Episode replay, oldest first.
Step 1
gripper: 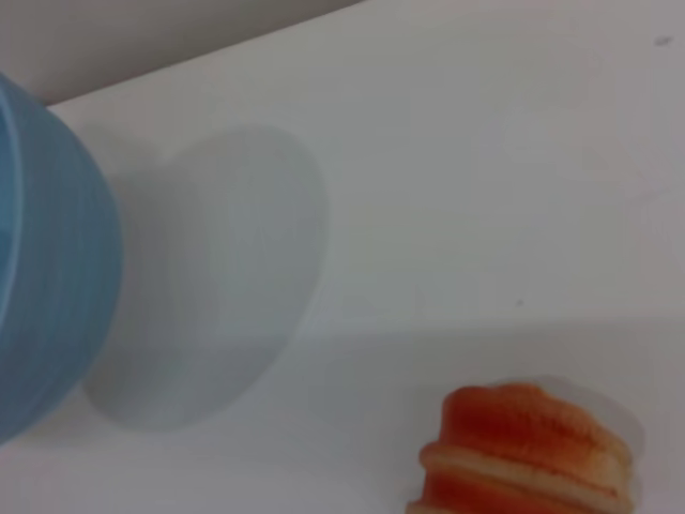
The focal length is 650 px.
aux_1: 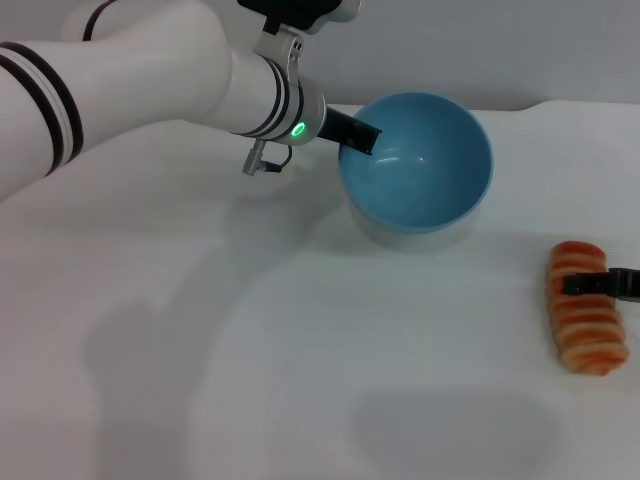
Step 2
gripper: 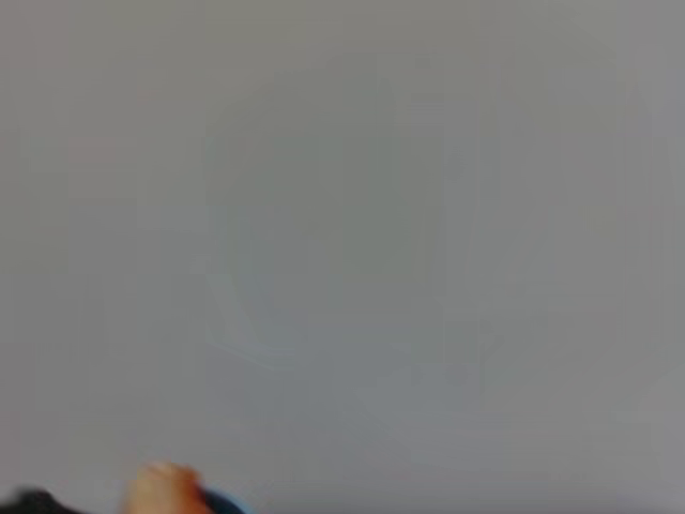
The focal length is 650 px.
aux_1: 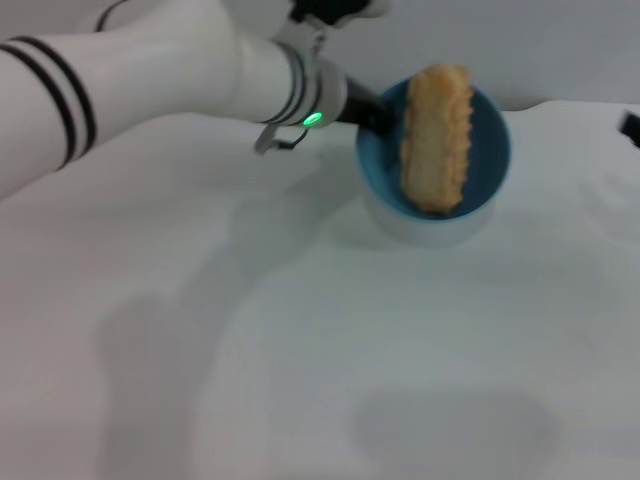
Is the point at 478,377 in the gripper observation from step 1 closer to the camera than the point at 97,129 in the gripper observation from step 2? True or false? true
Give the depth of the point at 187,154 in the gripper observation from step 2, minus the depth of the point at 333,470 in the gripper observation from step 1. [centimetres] 13.1 centimeters
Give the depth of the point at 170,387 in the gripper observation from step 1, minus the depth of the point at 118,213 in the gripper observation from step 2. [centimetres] -10.4 centimeters
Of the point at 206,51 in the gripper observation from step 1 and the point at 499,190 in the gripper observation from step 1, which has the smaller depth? the point at 499,190 in the gripper observation from step 1
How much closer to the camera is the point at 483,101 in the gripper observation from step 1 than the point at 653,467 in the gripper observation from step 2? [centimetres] 8.4 centimeters
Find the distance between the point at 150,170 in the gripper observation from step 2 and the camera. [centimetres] approximately 41.6 centimeters
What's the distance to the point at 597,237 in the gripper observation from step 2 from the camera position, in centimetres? approximately 33.8 centimeters
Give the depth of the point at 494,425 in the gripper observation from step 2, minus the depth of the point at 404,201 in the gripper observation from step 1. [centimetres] 11.1 centimeters
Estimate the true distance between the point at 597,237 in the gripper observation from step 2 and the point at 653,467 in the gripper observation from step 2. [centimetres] approximately 15.3 centimeters
